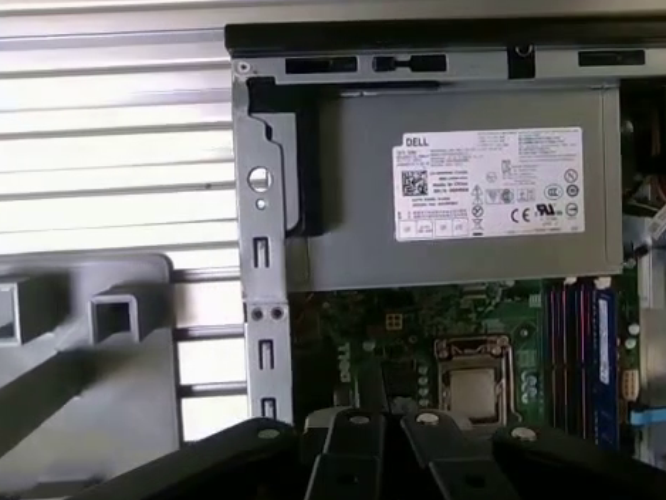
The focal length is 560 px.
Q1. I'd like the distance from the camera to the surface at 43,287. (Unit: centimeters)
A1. about 35.9 cm

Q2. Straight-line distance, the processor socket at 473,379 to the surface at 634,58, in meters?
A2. about 0.228 m

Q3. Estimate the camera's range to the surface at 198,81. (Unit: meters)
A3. about 0.365 m

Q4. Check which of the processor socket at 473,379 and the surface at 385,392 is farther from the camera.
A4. the processor socket at 473,379

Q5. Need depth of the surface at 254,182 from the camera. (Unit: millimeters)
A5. about 206 mm

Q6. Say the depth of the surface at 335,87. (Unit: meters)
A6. about 0.211 m

